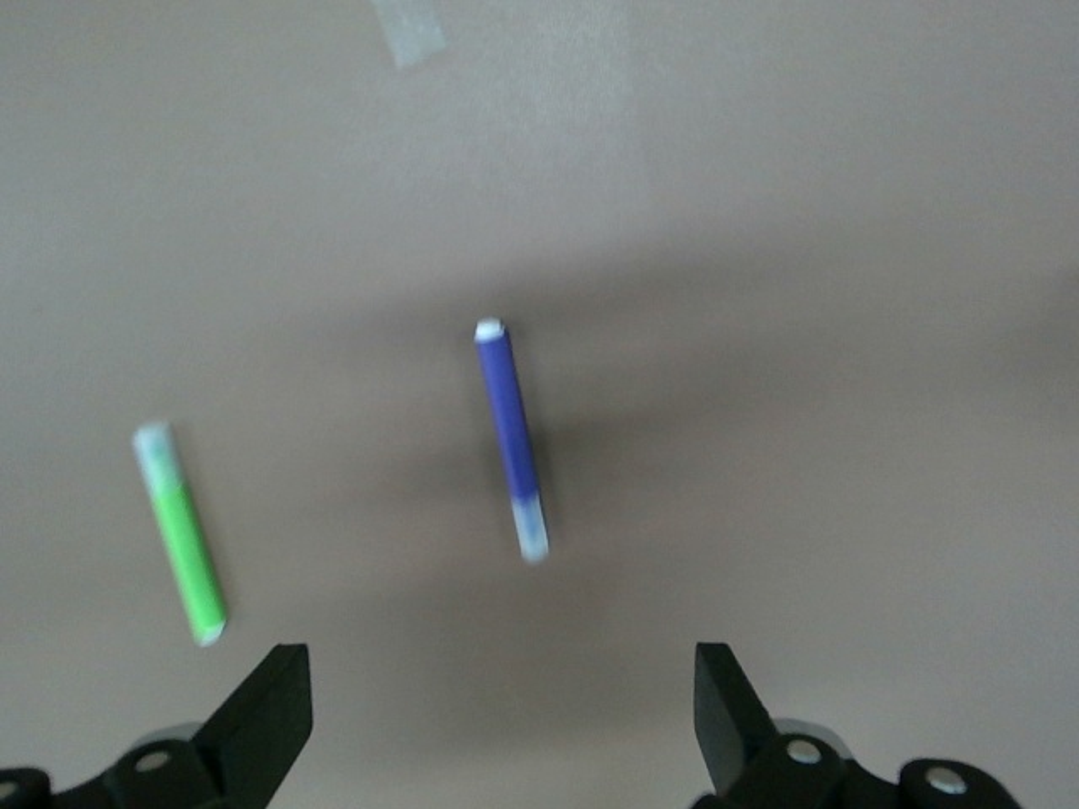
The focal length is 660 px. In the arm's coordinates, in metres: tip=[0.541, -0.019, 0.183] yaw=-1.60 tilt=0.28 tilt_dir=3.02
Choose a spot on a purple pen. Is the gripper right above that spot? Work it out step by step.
Purple pen: at (511, 444)
Where the gripper would land: (533, 399)
Error right in the image ≈ -0.011 m
Error up in the image ≈ -0.021 m
Image right, in the arm's axes = (cos(yaw), sin(yaw)) = (cos(-1.60), sin(-1.60)) = (-0.029, -1.000)
Image up, in the arm's axes = (-sin(yaw), cos(yaw)) = (1.000, -0.029)
Move = error right * image right + error up * image up = -0.011 * (-0.029, -1.000) + (-0.021) * (1.000, -0.029) = (-0.021, 0.012) m
Goal = tip + move = (0.541, -0.019) + (-0.021, 0.012) = (0.520, -0.007) m
Distance to move = sqrt((-0.021)^2 + 0.012^2) = 0.024 m
Lined up (within 0.02 m)? 0.024 >= 0.02, so no
